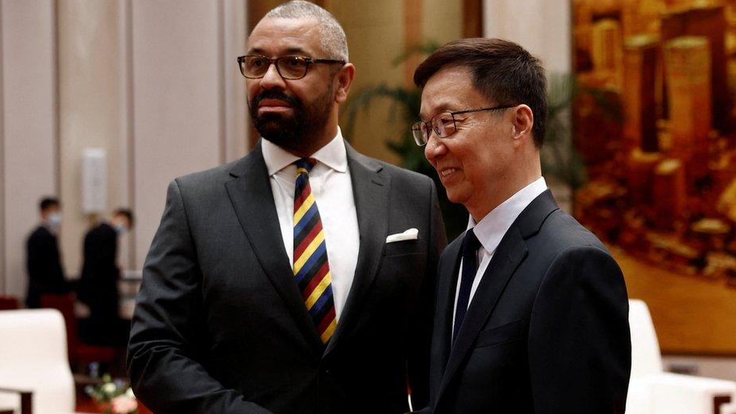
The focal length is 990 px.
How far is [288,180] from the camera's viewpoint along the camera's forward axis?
2.21m

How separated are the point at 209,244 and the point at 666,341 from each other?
6.67 metres

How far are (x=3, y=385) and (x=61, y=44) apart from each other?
6.21 metres

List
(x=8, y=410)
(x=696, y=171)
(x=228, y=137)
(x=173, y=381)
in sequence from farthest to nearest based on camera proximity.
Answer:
(x=228, y=137)
(x=696, y=171)
(x=8, y=410)
(x=173, y=381)

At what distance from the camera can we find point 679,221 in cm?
803

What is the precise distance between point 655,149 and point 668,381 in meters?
3.10

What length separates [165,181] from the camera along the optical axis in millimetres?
10849

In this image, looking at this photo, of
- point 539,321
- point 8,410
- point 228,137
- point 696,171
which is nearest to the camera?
point 539,321

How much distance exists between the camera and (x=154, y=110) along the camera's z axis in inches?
425

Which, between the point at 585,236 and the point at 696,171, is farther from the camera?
the point at 696,171

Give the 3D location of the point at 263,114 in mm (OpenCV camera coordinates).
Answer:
(-219, -193, 2068)

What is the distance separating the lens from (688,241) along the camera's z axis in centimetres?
799

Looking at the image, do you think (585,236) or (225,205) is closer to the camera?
(585,236)

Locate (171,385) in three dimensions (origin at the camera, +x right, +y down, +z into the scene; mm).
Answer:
(-392, 356, 1964)

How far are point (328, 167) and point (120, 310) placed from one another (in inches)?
279

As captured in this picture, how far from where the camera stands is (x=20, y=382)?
5529 millimetres

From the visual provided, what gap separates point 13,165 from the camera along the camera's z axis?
34.7ft

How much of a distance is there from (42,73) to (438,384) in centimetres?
984

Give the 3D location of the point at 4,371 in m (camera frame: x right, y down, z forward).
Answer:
(-2.03, 0.91, 5.48)

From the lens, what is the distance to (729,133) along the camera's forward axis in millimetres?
7869

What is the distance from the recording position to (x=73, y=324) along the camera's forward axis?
812cm

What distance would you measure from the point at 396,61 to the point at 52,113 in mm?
4386
